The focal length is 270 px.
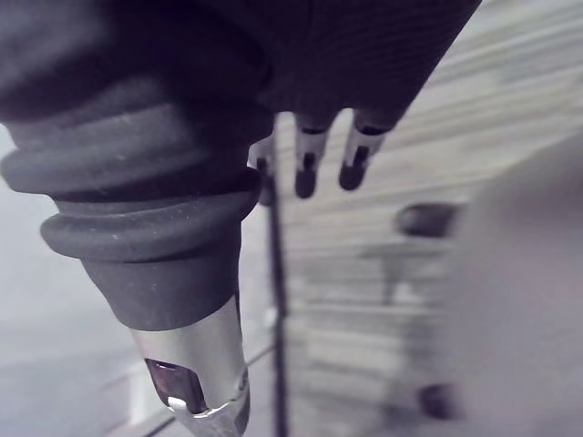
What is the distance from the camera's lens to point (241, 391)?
0.314ft

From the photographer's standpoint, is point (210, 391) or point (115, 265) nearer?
point (115, 265)

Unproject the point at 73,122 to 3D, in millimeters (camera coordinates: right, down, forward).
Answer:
(-34, -17, 44)

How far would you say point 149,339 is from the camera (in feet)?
0.243

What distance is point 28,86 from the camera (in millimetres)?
40

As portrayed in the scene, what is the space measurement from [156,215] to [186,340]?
0.125ft

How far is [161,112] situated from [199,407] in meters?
0.085

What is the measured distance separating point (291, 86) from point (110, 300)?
0.242 ft

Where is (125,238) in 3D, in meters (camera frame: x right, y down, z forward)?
(-0.031, 0.002, 0.055)

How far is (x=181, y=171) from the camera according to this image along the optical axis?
0.164ft

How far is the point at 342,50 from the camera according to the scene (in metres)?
0.066

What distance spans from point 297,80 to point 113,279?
6.7 centimetres

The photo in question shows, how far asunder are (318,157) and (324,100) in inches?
2.99

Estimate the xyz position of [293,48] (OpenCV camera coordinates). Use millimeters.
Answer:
(2, -39, 61)

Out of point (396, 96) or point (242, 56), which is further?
point (396, 96)

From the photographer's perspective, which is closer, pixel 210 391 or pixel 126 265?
pixel 126 265

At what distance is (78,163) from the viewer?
0.150ft

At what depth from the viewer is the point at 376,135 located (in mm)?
131

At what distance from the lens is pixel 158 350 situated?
7.6 cm

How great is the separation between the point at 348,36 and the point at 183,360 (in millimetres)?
92

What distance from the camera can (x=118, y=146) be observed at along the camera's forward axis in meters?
0.045
